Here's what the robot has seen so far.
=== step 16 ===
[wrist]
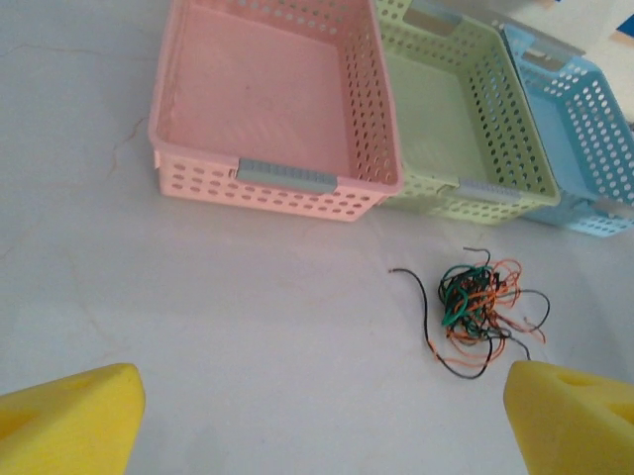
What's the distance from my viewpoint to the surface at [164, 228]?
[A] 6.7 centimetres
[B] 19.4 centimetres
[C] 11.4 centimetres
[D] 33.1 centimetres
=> [D] 33.1 centimetres
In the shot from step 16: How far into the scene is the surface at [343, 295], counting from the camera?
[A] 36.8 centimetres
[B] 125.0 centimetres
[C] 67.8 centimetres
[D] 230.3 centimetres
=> [A] 36.8 centimetres
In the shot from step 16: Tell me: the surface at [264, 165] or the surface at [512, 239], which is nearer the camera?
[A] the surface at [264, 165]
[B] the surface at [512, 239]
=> [A] the surface at [264, 165]
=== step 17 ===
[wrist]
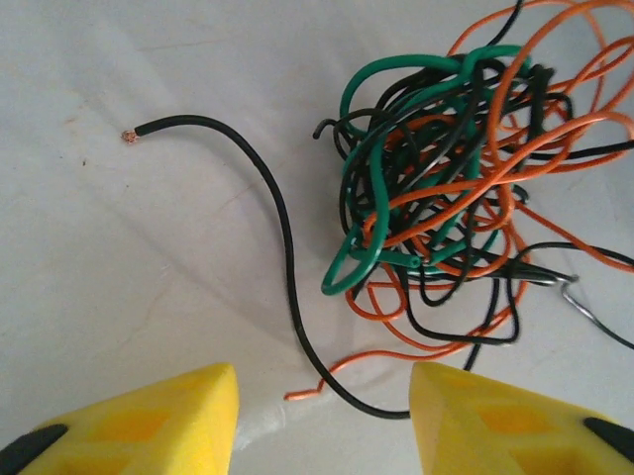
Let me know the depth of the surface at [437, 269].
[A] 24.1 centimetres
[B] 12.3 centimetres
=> [B] 12.3 centimetres
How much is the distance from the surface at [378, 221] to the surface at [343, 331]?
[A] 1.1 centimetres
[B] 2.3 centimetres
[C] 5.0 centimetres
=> [C] 5.0 centimetres
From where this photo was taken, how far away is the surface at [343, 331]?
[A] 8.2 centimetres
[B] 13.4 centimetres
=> [B] 13.4 centimetres
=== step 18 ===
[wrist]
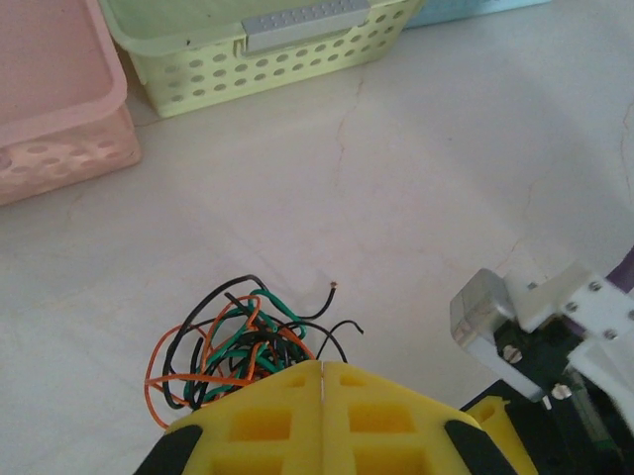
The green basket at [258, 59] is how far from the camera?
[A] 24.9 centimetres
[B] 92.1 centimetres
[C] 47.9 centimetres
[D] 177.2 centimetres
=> [A] 24.9 centimetres
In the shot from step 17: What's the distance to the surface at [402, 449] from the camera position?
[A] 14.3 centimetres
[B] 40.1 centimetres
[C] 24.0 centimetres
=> [A] 14.3 centimetres
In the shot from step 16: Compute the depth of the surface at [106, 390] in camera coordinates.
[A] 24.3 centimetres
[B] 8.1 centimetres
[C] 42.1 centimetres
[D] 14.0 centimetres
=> [B] 8.1 centimetres
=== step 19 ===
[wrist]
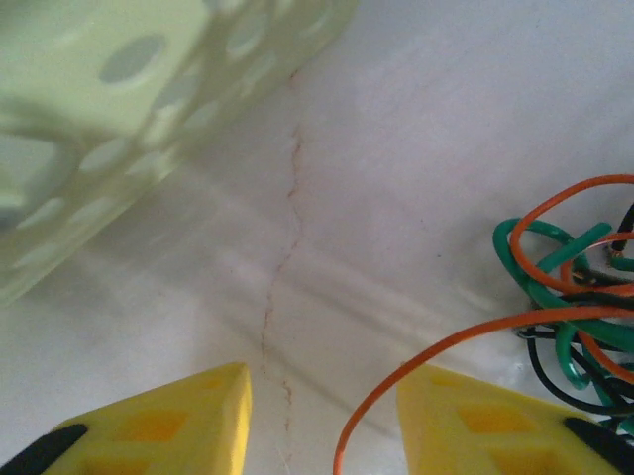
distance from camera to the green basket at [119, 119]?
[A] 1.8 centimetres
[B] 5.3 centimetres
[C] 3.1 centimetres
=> [B] 5.3 centimetres
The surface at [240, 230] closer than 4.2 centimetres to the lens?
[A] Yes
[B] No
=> [B] No
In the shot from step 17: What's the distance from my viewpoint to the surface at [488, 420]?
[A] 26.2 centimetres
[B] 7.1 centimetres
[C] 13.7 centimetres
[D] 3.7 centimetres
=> [B] 7.1 centimetres
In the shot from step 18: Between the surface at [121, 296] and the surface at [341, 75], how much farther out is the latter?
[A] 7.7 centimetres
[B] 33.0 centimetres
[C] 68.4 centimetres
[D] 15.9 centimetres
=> [A] 7.7 centimetres
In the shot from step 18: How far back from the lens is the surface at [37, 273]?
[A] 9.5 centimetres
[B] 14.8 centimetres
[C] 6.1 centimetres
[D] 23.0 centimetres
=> [D] 23.0 centimetres
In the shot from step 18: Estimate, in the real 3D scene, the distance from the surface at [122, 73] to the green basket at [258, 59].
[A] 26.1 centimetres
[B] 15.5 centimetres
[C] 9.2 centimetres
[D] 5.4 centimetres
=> [C] 9.2 centimetres
